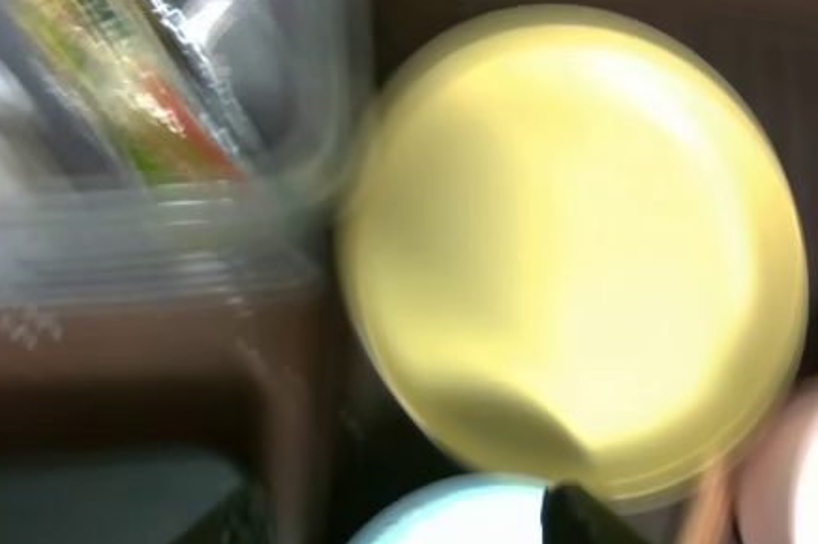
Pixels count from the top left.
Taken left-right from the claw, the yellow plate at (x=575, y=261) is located 2.8 inches right.
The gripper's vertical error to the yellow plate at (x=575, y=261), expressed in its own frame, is 1.0 inches down.
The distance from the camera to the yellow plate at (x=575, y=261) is 9.9 inches.
